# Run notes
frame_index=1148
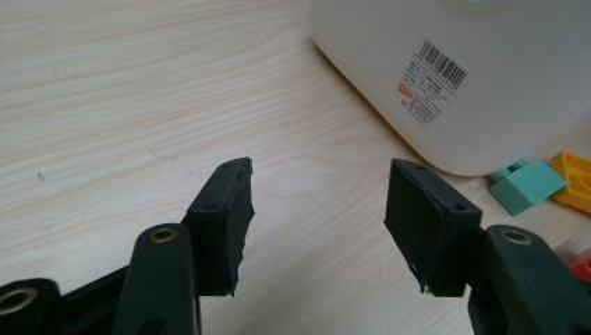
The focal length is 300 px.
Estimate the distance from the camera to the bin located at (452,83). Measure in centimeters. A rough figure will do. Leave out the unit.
13
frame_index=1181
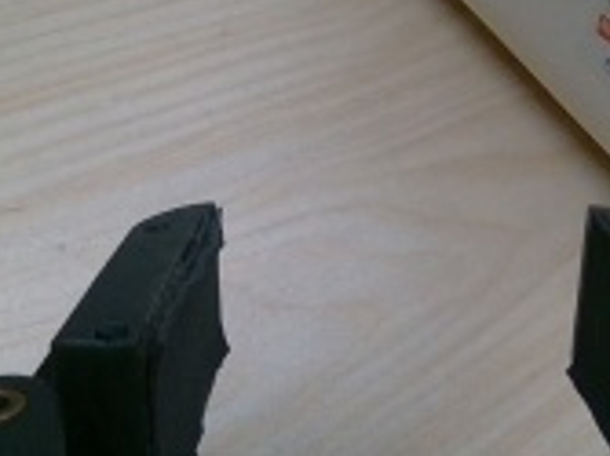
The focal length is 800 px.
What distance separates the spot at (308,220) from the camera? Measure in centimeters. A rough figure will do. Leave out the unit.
17
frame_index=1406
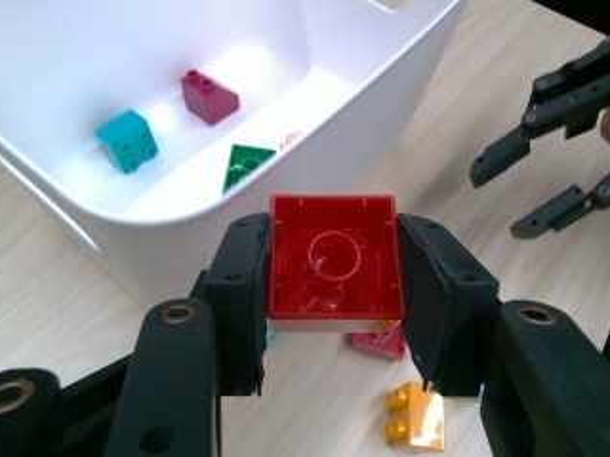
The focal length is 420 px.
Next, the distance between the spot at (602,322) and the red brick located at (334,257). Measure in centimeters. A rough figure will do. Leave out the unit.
28
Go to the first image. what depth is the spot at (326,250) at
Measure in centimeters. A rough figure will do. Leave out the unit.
14
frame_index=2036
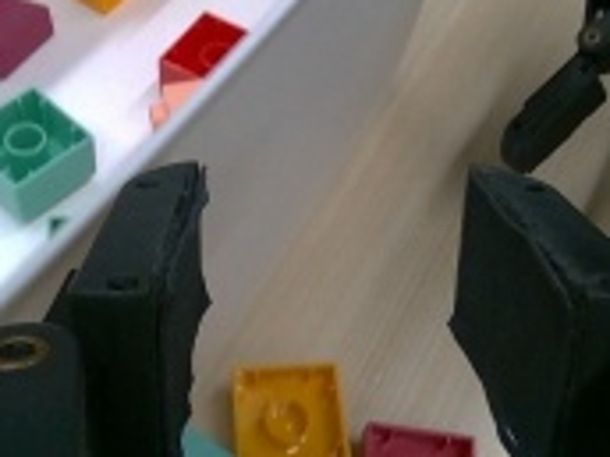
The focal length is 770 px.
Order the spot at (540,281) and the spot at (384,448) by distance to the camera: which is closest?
spot at (540,281)
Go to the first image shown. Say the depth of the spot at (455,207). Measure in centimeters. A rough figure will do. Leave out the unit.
7
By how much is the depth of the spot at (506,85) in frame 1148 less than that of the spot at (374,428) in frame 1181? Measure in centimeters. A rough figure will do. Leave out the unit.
3
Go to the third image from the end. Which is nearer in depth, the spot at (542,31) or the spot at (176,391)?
spot at (176,391)
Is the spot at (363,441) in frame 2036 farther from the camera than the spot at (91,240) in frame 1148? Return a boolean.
True
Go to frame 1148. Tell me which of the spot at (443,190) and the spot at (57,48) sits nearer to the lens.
spot at (443,190)
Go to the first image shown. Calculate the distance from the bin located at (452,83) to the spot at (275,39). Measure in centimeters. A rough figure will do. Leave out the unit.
14
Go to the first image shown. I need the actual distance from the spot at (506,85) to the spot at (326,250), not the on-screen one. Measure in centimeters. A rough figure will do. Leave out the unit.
10
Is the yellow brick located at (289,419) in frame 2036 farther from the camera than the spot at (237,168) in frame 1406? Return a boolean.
False
